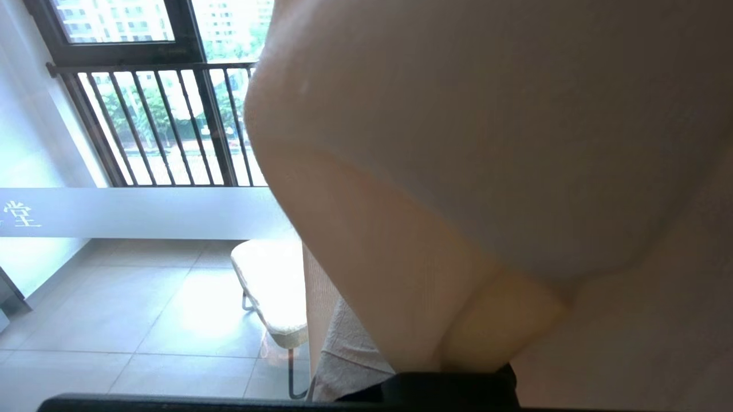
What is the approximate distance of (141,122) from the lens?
1885mm

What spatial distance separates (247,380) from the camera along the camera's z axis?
147.5 centimetres

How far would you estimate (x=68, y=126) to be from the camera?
1.866m

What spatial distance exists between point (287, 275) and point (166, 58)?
120.0 centimetres

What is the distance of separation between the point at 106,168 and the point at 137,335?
38.64 inches

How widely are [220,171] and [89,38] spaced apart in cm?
83.4

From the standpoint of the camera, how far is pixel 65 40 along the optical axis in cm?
171.3

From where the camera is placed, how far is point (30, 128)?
174.6 cm

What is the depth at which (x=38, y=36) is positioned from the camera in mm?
1696

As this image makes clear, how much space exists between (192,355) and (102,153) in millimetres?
1244

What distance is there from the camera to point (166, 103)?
1.816m

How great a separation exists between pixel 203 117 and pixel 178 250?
0.764 metres

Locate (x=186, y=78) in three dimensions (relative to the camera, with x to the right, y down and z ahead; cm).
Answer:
(-88.0, -64.2, 173.3)

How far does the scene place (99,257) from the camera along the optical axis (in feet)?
6.820

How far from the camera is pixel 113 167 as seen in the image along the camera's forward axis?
2046 mm

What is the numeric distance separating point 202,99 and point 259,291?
102.2 cm

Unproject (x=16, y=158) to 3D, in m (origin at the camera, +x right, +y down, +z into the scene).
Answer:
(-1.649, -0.261, 1.696)

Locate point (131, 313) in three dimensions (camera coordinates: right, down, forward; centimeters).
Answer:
(-115.7, 47.2, 176.6)
